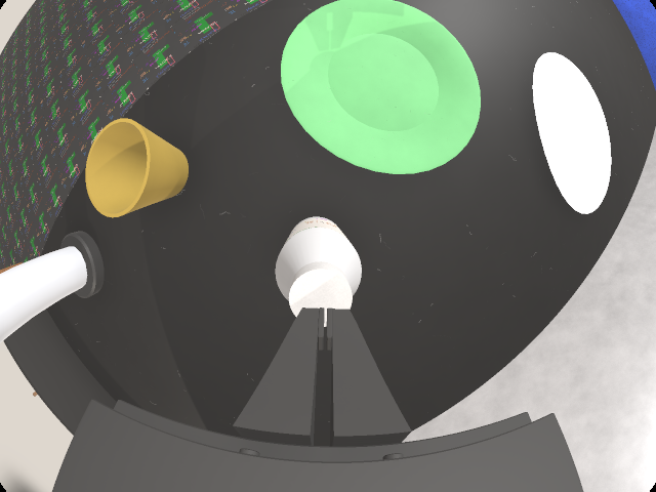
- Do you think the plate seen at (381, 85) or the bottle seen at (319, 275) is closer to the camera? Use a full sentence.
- Checking the plate seen at (381, 85) against the bottle seen at (319, 275), the one with less depth is the bottle.
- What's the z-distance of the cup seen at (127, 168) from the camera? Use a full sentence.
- The distance between the camera and the cup seen at (127, 168) comes out to 18.3 cm.
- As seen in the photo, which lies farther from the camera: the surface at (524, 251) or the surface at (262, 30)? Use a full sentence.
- In this photo, of the surface at (524, 251) and the surface at (262, 30), the more distant one is the surface at (524, 251).
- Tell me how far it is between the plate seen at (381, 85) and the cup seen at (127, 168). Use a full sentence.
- The straight-line distance between the plate seen at (381, 85) and the cup seen at (127, 168) is 26.5 cm.
